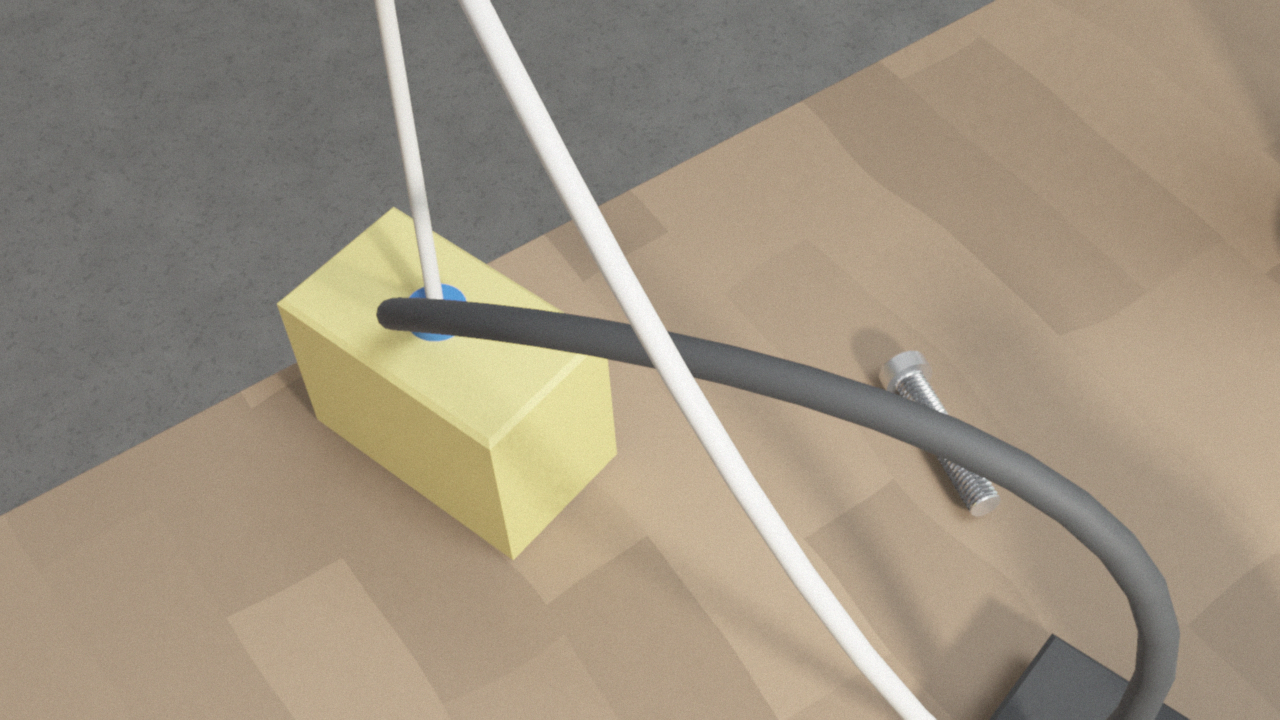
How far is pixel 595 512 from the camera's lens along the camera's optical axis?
566 mm

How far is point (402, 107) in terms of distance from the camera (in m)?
0.479

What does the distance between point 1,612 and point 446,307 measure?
23.4cm

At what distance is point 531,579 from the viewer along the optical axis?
0.550 meters

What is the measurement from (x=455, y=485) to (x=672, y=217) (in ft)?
0.554

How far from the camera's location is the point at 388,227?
0.558 metres

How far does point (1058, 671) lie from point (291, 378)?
0.304m

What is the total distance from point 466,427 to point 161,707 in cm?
14.3

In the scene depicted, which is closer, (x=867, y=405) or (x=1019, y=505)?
(x=867, y=405)

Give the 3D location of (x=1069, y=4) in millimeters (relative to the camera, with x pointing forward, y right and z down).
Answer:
(723, 197, -163)

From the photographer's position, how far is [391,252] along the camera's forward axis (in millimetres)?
551

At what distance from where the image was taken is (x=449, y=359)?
1.707 ft

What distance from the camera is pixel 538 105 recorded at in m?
0.307

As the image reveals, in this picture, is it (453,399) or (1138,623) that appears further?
(453,399)

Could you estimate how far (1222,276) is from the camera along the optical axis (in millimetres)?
620

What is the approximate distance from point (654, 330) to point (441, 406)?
0.691ft

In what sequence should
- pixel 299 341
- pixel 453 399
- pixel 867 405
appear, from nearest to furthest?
pixel 867 405, pixel 453 399, pixel 299 341

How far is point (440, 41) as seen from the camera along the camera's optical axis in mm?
2062

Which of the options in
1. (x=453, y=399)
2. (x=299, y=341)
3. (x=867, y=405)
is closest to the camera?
(x=867, y=405)

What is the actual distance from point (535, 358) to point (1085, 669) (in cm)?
20.1

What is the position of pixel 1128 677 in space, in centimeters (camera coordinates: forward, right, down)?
(51.8, 16.0, 10.4)

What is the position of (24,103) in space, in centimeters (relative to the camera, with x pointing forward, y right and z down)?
(202.4, -78.9, -32.9)

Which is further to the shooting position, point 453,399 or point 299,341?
point 299,341
